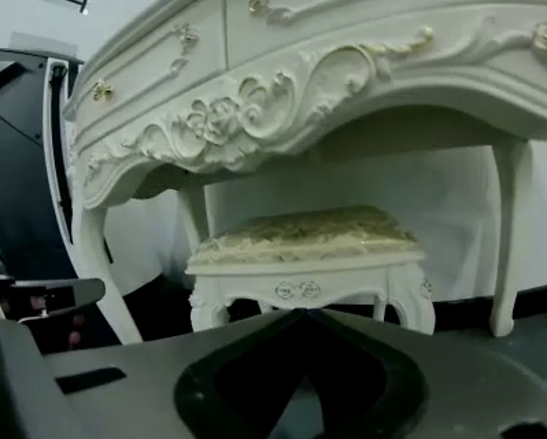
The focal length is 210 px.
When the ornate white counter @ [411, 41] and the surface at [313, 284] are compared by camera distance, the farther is the surface at [313, 284].
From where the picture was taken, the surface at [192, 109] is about 7.1 inches away.
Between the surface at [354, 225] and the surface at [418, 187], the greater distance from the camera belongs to the surface at [418, 187].
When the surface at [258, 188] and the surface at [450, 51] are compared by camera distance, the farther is the surface at [258, 188].
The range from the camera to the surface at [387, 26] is 3.4 inches.
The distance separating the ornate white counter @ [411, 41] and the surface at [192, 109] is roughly 7.3 inches.
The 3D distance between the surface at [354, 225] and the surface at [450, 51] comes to 9.3 inches.
